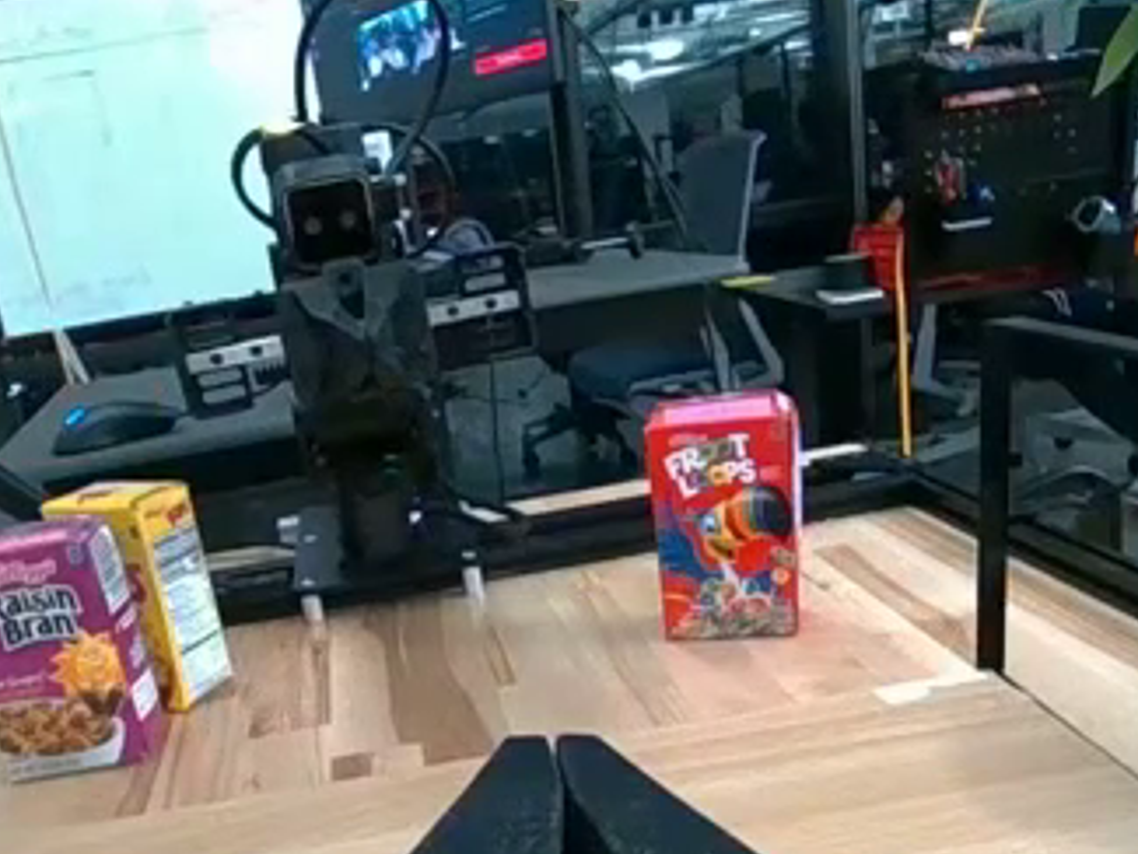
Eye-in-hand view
Need the red box @ (719, 439)'s length. Answer: about 12.8 cm
To pick up the red box @ (719, 439), how wide is it across? Answer: about 7.3 cm
Give me the depth of the pink-magenta Raisin Bran box @ (40, 586). Answer: about 54.6 cm
Distance of the yellow box @ (141, 512) from the lens? Answer: about 59.6 cm
